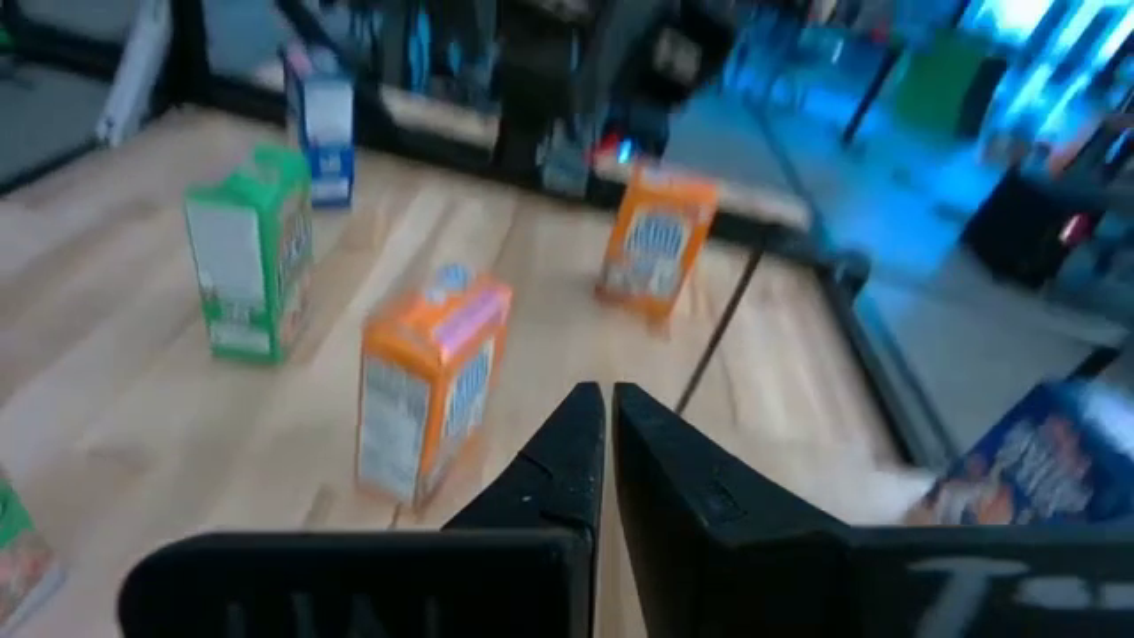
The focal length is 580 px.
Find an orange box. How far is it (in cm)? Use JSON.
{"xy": [431, 387], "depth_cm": 25.8}
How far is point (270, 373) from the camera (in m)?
0.37
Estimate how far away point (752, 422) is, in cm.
44.8
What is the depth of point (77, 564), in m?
0.26
